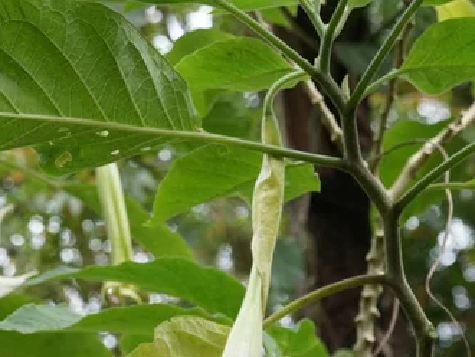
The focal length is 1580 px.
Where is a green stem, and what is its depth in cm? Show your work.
Location: (324, 294)
Edges: (264, 320), (382, 274)
Size in pixels = sqrt((382 - 264)**2 + (320 - 274)**2) = 127 px
Actual size ~ 7.8 cm
Distance = focal length * actual size / size in pixels = 1580 * 7.8 / 127 = 97.0 cm
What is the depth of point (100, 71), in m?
0.937
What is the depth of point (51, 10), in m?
0.909
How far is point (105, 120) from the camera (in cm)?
95.0
